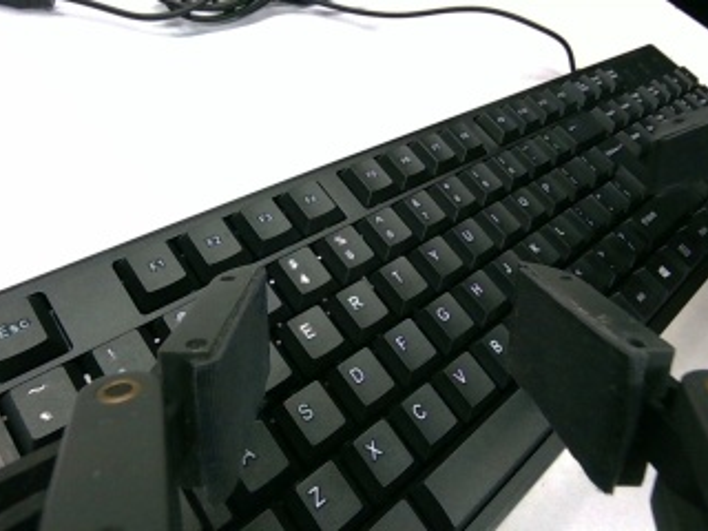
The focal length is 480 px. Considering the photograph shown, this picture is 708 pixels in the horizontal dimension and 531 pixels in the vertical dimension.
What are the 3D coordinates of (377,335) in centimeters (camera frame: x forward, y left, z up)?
(15.3, -0.7, -2.2)

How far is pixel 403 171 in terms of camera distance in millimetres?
189

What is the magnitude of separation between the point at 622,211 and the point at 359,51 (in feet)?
0.527

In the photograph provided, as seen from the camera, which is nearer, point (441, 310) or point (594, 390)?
point (594, 390)

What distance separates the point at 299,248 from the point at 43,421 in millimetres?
84

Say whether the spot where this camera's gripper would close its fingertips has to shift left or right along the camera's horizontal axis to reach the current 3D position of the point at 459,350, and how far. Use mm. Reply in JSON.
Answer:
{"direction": "right", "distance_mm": 26}

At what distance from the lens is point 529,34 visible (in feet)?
1.115

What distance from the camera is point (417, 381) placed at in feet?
0.485

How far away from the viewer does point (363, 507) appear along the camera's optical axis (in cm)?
12.3

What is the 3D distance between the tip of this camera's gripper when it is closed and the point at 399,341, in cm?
3.9

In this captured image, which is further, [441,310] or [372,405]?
[441,310]

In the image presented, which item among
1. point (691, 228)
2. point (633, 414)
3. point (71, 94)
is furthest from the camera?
point (691, 228)

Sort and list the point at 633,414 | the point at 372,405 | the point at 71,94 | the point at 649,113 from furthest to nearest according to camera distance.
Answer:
the point at 649,113, the point at 71,94, the point at 372,405, the point at 633,414

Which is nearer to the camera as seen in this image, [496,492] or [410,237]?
[496,492]

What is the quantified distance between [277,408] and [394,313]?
50 millimetres

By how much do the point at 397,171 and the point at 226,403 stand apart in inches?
5.28

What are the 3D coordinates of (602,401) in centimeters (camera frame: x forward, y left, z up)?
(7.5, -3.9, -2.1)

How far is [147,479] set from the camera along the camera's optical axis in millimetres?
51

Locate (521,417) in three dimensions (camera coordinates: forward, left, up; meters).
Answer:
(0.150, -0.052, -0.047)

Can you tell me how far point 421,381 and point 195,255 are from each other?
0.259ft

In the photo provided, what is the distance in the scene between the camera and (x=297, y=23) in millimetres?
266

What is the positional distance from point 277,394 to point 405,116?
0.169 metres

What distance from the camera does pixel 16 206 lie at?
0.159m

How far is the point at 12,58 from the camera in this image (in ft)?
0.639

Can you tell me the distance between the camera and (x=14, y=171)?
0.166m

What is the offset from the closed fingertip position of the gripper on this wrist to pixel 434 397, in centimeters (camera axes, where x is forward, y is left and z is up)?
(3.0, -1.5, -3.2)

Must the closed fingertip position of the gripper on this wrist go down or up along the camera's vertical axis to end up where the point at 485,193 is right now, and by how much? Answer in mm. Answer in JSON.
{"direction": "up", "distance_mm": 37}
